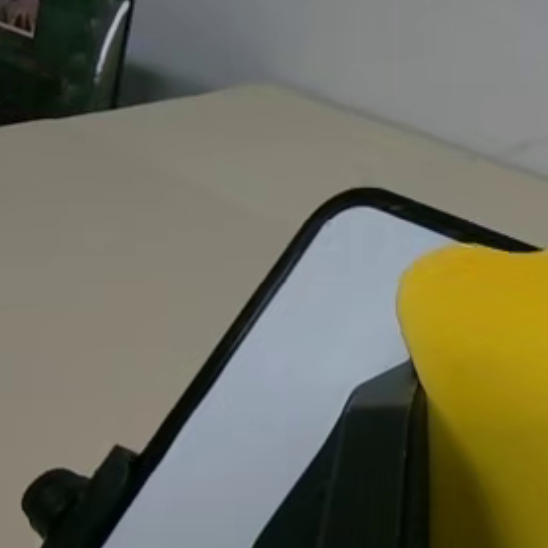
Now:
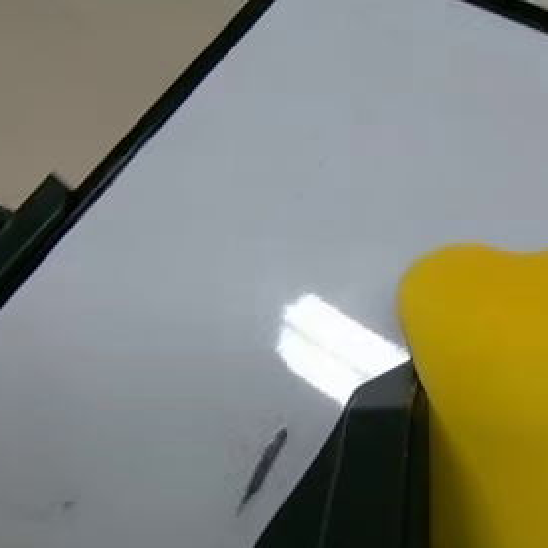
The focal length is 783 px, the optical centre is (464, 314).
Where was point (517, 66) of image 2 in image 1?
hidden
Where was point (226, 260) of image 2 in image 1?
hidden
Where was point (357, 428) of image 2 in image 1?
on the gripper
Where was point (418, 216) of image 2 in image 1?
hidden
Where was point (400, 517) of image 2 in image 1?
on the gripper
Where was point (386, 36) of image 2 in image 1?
hidden
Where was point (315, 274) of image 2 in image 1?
hidden
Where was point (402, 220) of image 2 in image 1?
hidden
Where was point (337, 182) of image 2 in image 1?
hidden
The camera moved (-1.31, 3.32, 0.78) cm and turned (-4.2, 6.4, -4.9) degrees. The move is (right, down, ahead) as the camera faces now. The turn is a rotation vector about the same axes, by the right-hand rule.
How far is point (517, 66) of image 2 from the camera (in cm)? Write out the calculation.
Same point in image 1: hidden, so can't triangulate
Estimated depth ~ 13.5 cm
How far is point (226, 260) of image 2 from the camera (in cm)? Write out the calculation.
Same point in image 1: hidden, so can't triangulate
Estimated depth ~ 12.8 cm
